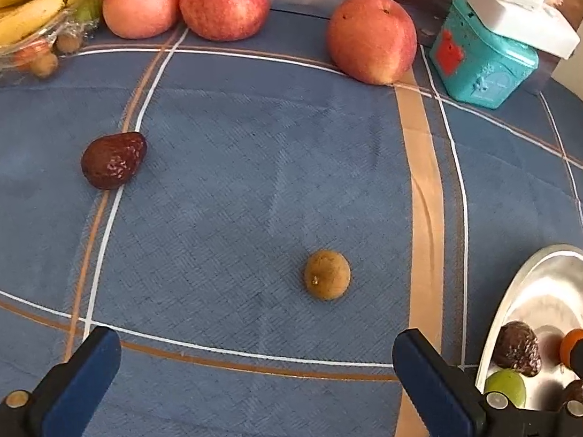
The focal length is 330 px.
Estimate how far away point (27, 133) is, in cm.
21.4
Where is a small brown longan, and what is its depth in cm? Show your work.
Location: (328, 275)
Opposite edges: (319, 299), (335, 251)
Apparent size = sqrt((335 - 319)**2 + (299 - 251)**2) = 51 px
Actual size ~ 2.7 cm
Depth = focal length * actual size / apparent size = 330 * 2.7 / 51 = 17.5 cm
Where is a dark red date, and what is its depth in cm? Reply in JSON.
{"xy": [114, 160], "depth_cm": 18.5}
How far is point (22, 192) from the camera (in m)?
0.198
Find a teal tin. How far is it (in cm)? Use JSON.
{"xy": [481, 62], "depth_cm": 20.0}
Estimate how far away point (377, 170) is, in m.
0.208
